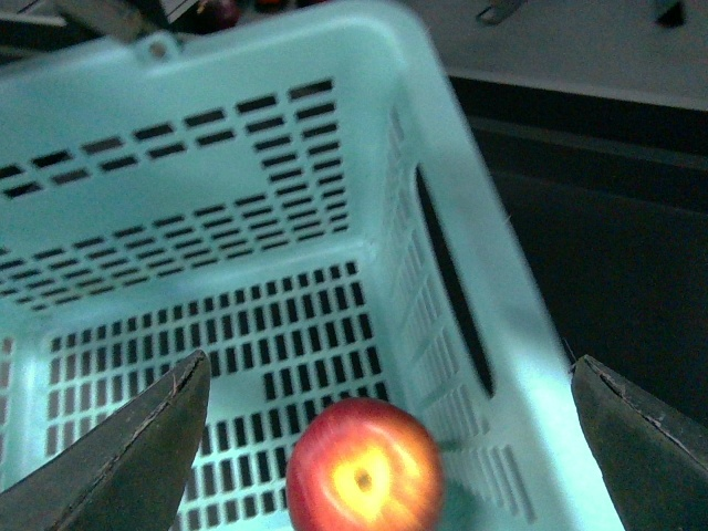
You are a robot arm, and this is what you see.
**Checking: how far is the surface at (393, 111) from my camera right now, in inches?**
9.0in

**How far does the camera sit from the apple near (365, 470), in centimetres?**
21.0cm

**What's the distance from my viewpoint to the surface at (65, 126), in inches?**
9.0in

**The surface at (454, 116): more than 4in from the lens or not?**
yes

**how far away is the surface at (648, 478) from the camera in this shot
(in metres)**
0.077m

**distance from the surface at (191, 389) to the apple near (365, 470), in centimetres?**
14.7cm

